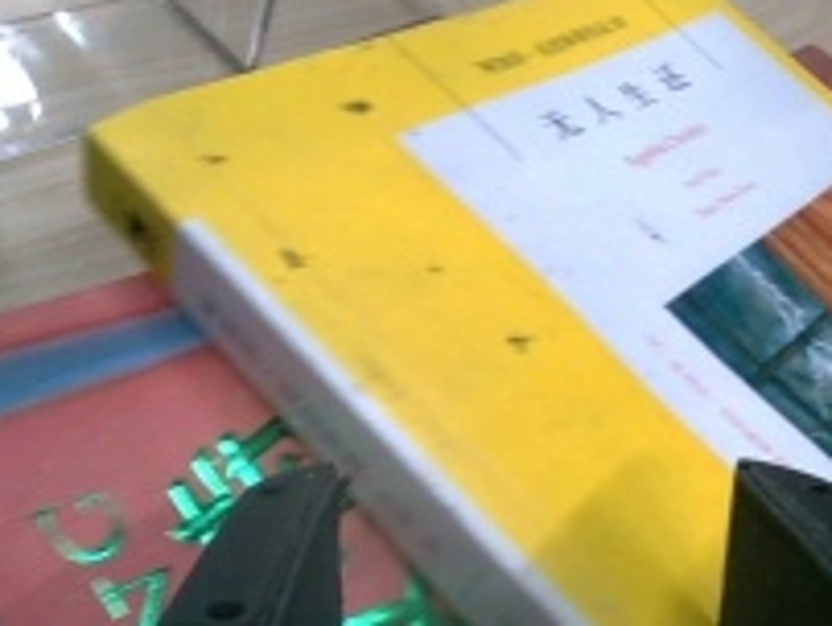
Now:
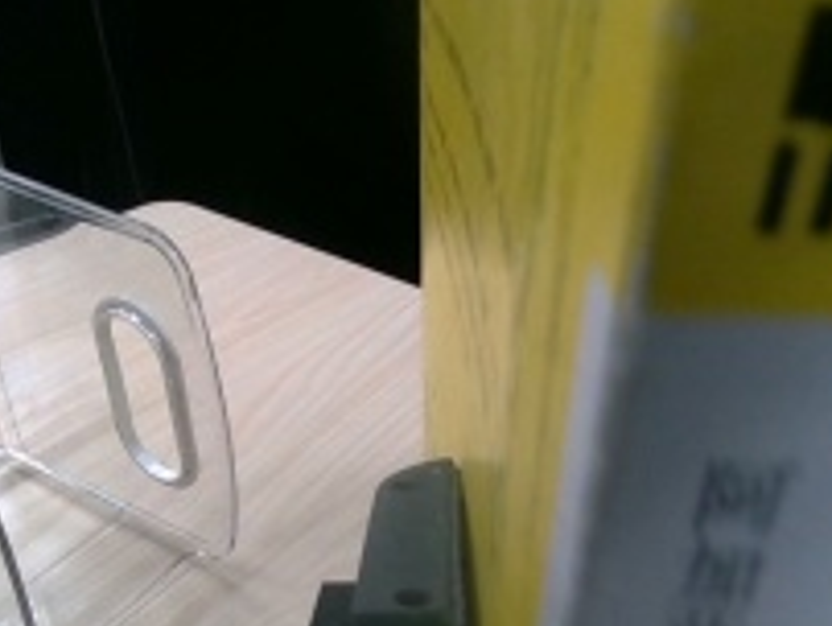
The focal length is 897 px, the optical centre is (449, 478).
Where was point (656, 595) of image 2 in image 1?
moved
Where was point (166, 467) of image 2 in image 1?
out of view
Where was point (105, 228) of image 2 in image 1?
out of view
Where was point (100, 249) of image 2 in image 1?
out of view
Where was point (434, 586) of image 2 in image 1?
on the gripper
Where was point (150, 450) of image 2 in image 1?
out of view
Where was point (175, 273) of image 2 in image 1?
out of view
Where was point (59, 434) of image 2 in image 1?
out of view
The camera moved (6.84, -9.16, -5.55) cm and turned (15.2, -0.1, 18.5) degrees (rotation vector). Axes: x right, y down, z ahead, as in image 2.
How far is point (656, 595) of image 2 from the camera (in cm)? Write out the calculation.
Same point in image 1: it moved, so can't triangulate
Depth by eye ≈ 4.7 cm
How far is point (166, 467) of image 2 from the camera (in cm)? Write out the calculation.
Same point in image 1: out of view, so can't triangulate
Depth by eye ≈ 35.5 cm
